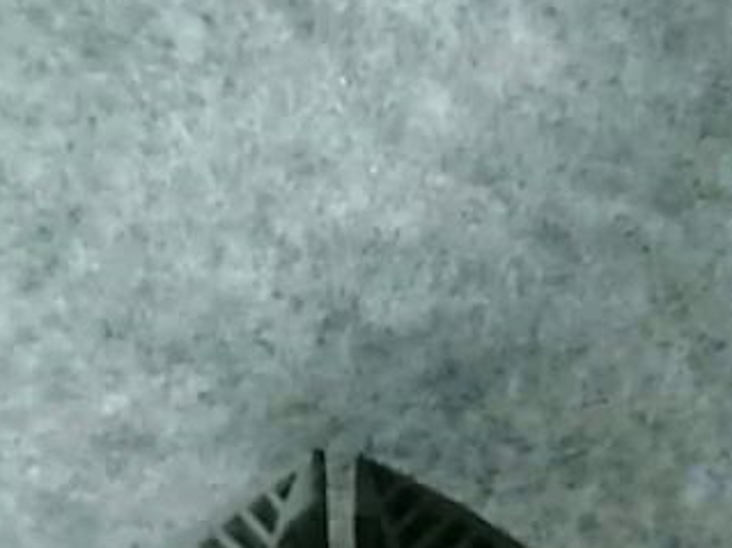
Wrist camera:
(1) Distance of the spot at (60, 81) from the lens?
Solution: Maybe 12.7 cm.
(2) Please tell me whether the spot at (265, 514) or the spot at (466, 464) is farther from the camera.
Solution: I think the spot at (466, 464).
(3) Quick one: depth of the spot at (134, 138)?
Solution: Estimated at 13.0 cm.
(4) The spot at (466, 464) and the spot at (134, 138): distance?
Solution: They're about 6.2 cm apart.
(5) How far is the spot at (60, 81) to the spot at (265, 514)?
Solution: About 5.7 cm.
(6) Find the distance between the spot at (21, 26) and the camera.
Solution: I'd say 12.6 cm.
